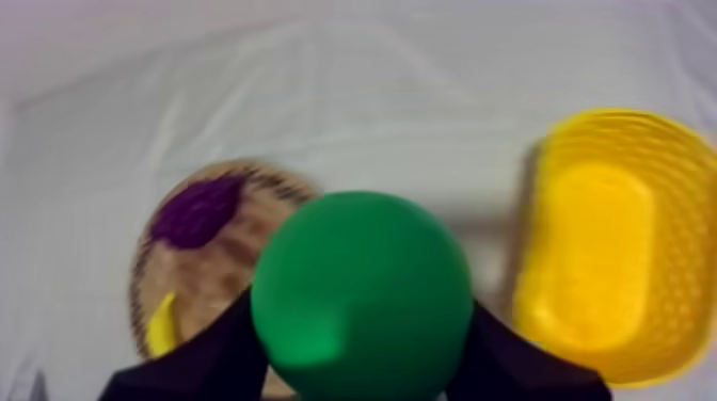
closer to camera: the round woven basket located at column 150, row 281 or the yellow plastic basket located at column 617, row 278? Pretty sure it's the yellow plastic basket.
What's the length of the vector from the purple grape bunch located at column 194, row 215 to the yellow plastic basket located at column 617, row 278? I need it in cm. It's about 44.0 centimeters.
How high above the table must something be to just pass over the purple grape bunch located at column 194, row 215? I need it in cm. It reaches 5.4 centimeters.
